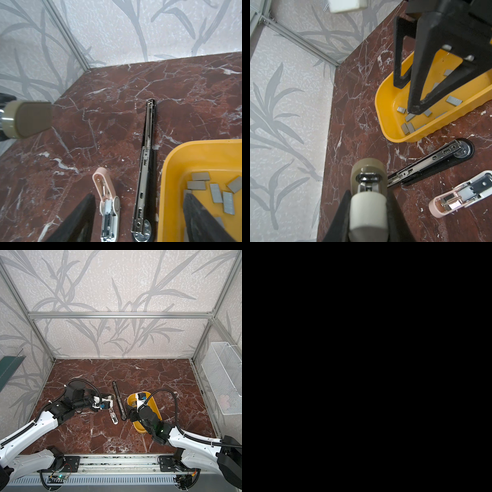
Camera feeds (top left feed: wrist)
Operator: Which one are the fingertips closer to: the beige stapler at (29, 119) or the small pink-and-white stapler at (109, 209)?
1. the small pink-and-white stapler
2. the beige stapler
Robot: 2
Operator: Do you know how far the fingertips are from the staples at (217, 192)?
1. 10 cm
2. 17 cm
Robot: 2
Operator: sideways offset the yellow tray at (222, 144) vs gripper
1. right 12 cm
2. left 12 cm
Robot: 1
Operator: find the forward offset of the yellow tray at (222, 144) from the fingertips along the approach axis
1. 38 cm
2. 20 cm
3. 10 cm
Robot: 3
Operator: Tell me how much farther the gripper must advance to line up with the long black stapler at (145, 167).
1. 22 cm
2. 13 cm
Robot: 2
